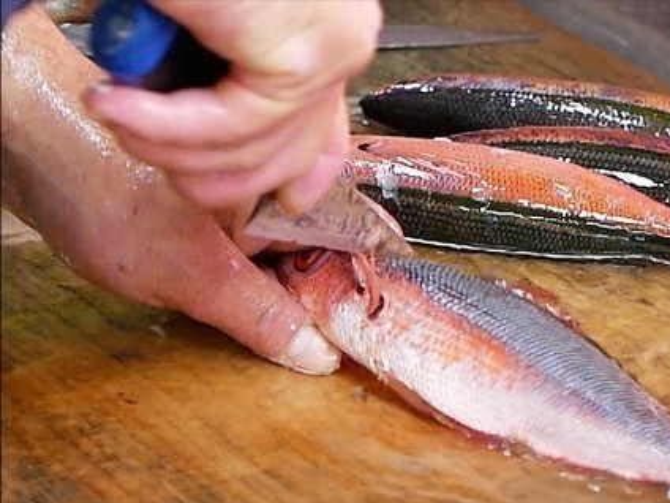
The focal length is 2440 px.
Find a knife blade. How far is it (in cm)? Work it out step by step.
Pixel: (387, 37)
Endpoints: (60, 27), (539, 37)
Span in pixels = √((539 - 60)² + (37 - 27)²) = 479 px
True span ≈ 26.4 cm
Distance from the camera = focal length × true span / span in pixels = 2440 × 26.4 / 479 = 134.5 cm
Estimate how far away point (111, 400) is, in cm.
90.2
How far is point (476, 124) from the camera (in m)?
1.152
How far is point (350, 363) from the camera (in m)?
0.941
